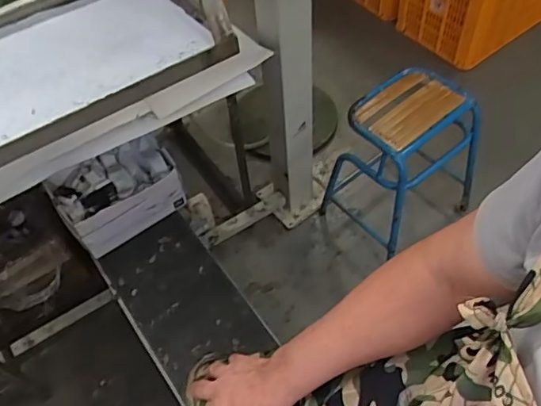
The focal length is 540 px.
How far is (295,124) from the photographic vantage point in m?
1.515

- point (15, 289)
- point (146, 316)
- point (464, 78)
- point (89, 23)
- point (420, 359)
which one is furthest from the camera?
point (464, 78)

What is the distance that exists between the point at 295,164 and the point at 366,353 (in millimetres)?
1095

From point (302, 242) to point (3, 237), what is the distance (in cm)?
93.2

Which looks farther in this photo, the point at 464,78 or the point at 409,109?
the point at 464,78

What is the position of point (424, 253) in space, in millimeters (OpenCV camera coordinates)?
(151, 50, 530)

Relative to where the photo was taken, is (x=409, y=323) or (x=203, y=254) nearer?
(x=409, y=323)

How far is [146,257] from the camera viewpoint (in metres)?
1.372

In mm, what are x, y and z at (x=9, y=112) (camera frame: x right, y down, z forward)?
(-354, -123, 731)

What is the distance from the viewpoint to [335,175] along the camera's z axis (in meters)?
1.615

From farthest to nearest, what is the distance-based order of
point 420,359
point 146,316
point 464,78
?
point 464,78 > point 146,316 > point 420,359

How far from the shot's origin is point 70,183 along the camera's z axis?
134.6cm

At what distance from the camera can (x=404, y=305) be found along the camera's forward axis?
541 mm

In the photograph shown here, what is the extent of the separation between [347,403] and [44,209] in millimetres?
1166

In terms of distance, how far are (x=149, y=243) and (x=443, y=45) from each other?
1414 mm

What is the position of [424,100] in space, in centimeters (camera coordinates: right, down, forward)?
(40.6, -26.9, 141.4)

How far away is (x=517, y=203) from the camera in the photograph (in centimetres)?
37.8

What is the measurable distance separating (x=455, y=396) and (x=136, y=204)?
1.083m

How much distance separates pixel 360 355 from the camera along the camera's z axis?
1.893ft

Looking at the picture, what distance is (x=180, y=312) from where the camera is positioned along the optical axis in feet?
4.275

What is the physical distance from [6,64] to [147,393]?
1.064 m

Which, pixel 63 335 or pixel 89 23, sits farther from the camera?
pixel 63 335

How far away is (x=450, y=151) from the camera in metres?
1.475
